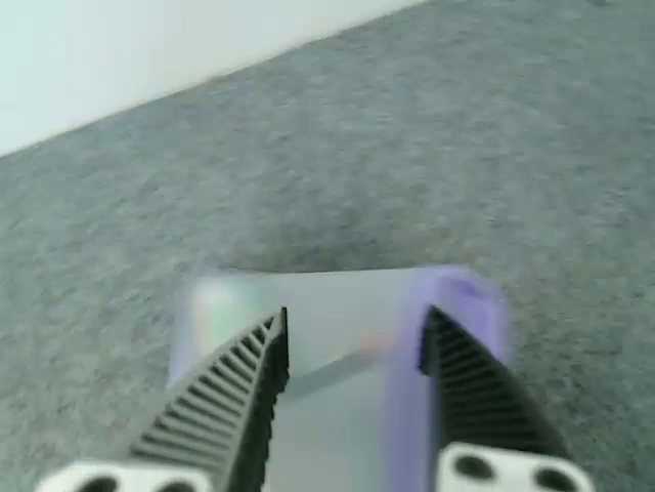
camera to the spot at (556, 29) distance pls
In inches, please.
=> 19.9 in or so.
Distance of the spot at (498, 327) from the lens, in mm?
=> 340 mm.
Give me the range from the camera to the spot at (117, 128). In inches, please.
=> Somewhere near 16.0 in.
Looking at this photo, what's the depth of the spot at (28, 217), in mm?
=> That's 360 mm.
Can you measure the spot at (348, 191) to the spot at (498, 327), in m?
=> About 0.159 m apart.
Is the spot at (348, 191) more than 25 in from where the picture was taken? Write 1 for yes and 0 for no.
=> 0
